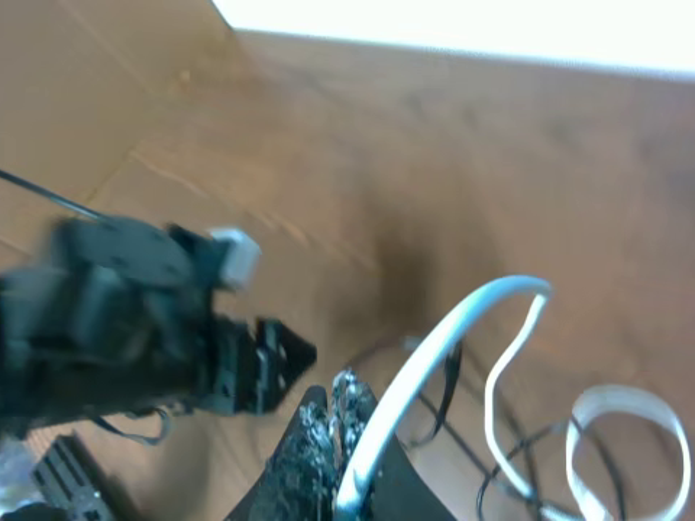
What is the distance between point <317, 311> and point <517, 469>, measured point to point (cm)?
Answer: 26.3 centimeters
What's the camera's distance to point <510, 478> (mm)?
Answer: 408 millimeters, roughly.
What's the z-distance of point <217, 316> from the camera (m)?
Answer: Close to 0.332 meters.
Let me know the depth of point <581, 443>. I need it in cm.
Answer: Close to 40.0 centimeters.
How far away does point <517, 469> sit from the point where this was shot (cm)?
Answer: Looks like 40.9 centimeters.
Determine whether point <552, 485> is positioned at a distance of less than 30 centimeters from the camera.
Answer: No.
